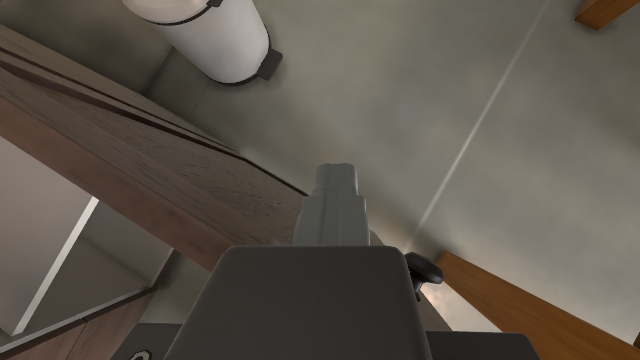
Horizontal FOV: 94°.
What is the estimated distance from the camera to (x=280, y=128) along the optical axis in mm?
937

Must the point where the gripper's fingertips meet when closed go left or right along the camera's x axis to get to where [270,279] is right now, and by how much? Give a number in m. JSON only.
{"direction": "left", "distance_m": 0.017}

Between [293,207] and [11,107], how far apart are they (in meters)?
0.32

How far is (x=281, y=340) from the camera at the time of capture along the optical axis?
3.5cm

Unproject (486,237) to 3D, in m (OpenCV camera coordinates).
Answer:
(0.479, 0.165, 0.855)

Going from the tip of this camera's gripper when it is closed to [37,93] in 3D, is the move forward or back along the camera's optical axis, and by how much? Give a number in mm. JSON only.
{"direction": "forward", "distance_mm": 31}

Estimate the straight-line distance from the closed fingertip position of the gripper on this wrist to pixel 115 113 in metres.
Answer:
0.33

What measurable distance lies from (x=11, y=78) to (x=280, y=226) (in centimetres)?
21.2

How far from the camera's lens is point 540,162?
85.5 centimetres

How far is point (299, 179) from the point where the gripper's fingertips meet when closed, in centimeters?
75.5

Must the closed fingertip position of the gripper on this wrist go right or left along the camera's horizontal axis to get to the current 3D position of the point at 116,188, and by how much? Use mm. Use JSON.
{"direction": "left", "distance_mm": 106}

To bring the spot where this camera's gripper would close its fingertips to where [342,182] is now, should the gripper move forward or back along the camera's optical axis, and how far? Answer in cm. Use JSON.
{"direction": "back", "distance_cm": 2.6}

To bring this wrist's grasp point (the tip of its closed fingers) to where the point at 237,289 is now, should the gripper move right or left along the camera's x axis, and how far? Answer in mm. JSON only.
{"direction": "left", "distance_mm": 21}

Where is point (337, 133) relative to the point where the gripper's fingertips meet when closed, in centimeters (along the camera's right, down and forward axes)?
(4.5, -14.2, 74.9)

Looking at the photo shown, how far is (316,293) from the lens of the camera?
41 mm

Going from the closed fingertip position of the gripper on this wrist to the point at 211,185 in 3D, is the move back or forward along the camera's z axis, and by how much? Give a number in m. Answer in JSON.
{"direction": "forward", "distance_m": 0.096}

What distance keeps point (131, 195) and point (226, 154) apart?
22.31 inches

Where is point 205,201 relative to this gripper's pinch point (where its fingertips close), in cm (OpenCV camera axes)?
(-7.5, 1.4, 0.3)

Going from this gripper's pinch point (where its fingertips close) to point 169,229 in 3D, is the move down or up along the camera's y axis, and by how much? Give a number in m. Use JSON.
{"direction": "down", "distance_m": 0.025}

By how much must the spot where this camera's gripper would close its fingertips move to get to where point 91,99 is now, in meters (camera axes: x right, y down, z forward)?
(-0.259, -0.086, 0.157)
